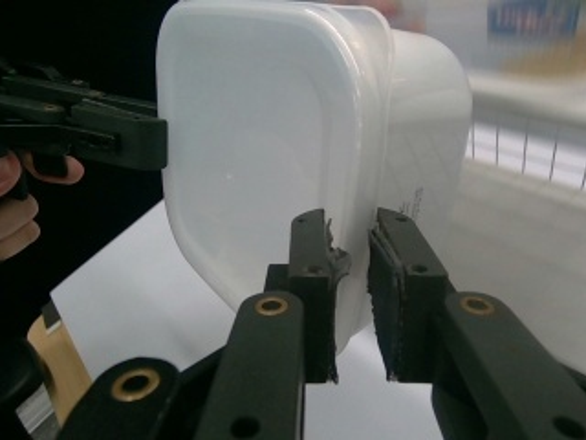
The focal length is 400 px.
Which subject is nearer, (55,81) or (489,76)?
(489,76)

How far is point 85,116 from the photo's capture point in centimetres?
18.4

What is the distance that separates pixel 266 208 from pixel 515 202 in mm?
275

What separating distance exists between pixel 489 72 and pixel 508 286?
7.71 inches

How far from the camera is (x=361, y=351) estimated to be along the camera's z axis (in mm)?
322

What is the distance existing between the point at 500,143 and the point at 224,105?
0.35 m

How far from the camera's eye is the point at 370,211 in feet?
0.37

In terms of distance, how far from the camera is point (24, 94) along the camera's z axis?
0.20m

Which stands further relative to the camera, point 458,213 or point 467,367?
point 458,213

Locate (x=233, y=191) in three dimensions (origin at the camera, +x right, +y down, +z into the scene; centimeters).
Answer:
(-2.6, -1.3, 17.8)

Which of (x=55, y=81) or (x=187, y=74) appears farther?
(x=55, y=81)

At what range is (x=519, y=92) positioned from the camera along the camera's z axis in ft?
0.52

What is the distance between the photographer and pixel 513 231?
325mm

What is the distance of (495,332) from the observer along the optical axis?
61mm

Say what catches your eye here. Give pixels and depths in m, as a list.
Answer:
- tub [266,138]: 0.148 m

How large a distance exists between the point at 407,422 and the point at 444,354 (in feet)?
0.80

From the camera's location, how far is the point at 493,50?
0.15m

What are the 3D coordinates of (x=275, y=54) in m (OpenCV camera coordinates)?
(-0.005, -0.050, 0.120)
